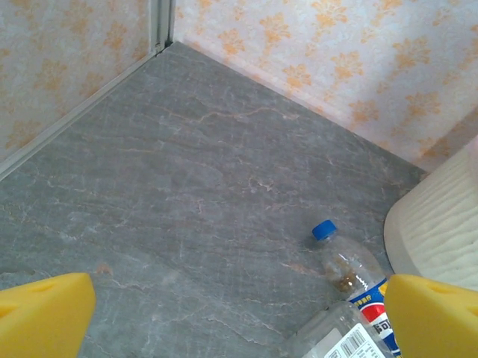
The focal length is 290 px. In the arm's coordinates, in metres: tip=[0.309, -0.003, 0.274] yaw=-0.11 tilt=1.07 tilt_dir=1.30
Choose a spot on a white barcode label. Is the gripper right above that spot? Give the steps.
White barcode label: at (355, 344)
Going straight down, the gripper lands at: (171, 349)
Error right in the image: about 0.184 m
Error up in the image: about 0.004 m
Image right, in the arm's axes = (cos(yaw), sin(yaw)) = (cos(-0.11), sin(-0.11)) = (0.994, -0.110)
Image up, in the arm's axes = (-sin(yaw), cos(yaw)) = (0.110, 0.994)
Move = error right * image right + error up * image up = 0.184 * (0.994, -0.110) + 0.004 * (0.110, 0.994) = (0.183, -0.016) m
Target = tip + move = (0.309, -0.003) + (0.183, -0.016) = (0.492, -0.019) m
Length of the move = sqrt(0.183^2 + (-0.016)^2) = 0.184 m
Lined up (within 0.02 m)? 0.184 >= 0.02, so no
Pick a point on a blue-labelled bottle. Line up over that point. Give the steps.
Blue-labelled bottle: at (354, 271)
Going straight down, the gripper lands at: (171, 349)
Error right in the image: about 0.207 m
Error up in the image: about 0.084 m
Image right, in the arm's axes = (cos(yaw), sin(yaw)) = (cos(-0.11), sin(-0.11)) = (0.994, -0.110)
Image up, in the arm's axes = (-sin(yaw), cos(yaw)) = (0.110, 0.994)
Move = error right * image right + error up * image up = 0.207 * (0.994, -0.110) + 0.084 * (0.110, 0.994) = (0.215, 0.061) m
Target = tip + move = (0.309, -0.003) + (0.215, 0.061) = (0.524, 0.058) m
Length of the move = sqrt(0.215^2 + 0.061^2) = 0.223 m
Lined up before the move (within 0.02 m)? 0.223 >= 0.02, so no
